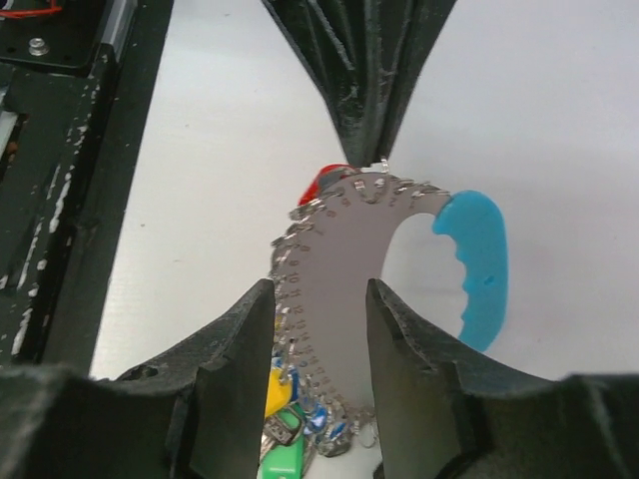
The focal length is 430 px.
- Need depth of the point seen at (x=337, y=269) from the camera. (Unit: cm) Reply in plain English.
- Somewhere near 19.2 cm.
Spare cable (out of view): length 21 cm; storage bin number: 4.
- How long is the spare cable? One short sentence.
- The spare cable is 21 cm long.
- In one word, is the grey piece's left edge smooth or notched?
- Notched
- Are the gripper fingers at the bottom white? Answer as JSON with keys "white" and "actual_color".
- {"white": false, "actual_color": "black"}
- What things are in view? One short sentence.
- Black gripper fingers, a grey curved piece with a light-blue end, some small colourful items, a black frame and a white surface are in view.
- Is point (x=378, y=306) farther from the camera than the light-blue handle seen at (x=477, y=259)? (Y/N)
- N.
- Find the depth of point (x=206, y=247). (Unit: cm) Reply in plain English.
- Maybe 29.9 cm.
